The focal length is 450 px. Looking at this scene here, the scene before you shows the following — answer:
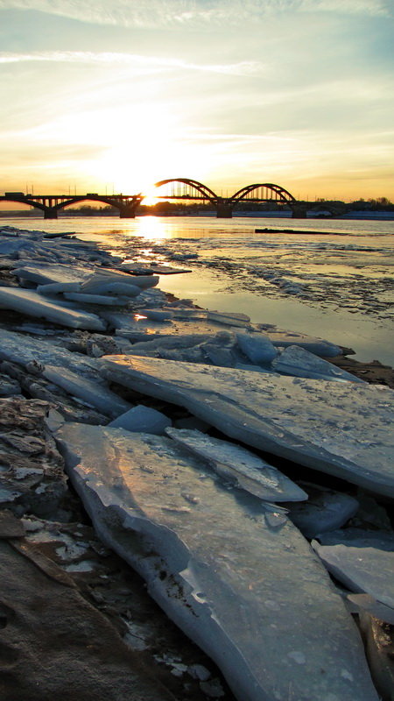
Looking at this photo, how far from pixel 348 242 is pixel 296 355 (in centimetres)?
2126

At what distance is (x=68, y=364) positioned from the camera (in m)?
3.26

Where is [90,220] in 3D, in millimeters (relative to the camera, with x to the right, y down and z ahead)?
(-16949, -20716, 71938)

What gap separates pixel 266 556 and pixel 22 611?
72cm

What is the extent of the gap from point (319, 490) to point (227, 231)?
3531cm

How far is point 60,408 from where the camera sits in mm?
2492

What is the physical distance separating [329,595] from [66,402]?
6.06ft

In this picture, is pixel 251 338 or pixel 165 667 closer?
pixel 165 667

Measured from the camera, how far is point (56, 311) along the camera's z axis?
4.65 metres

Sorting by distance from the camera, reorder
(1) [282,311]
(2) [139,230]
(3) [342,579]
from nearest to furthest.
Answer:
(3) [342,579]
(1) [282,311]
(2) [139,230]

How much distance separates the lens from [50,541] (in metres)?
1.49

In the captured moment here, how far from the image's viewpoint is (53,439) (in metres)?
2.08

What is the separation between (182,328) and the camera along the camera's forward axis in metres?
4.88

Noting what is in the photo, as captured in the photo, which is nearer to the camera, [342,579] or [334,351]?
[342,579]

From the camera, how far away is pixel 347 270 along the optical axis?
38.4 feet

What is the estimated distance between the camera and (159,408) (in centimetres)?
275

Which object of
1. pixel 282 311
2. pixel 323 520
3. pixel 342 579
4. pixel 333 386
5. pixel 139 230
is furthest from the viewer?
pixel 139 230

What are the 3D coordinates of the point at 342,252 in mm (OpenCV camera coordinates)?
(5504, -3686, 17047)

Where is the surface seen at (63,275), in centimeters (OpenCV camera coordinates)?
(-211, -118, 713)

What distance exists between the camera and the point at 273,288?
8734 millimetres

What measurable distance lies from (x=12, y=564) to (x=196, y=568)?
537 millimetres

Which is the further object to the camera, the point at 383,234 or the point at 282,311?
the point at 383,234

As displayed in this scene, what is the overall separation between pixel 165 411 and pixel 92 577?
1.39 m
